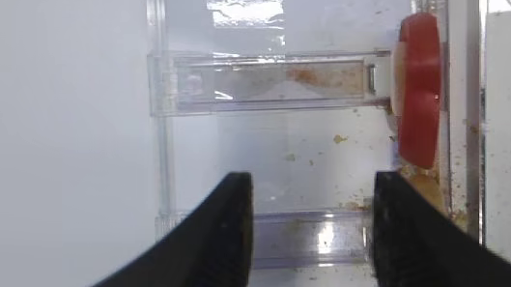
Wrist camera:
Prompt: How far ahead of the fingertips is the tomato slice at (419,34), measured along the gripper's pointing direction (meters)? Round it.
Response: 0.12 m

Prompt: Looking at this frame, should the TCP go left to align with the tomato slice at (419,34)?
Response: no

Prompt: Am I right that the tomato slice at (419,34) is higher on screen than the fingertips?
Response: yes

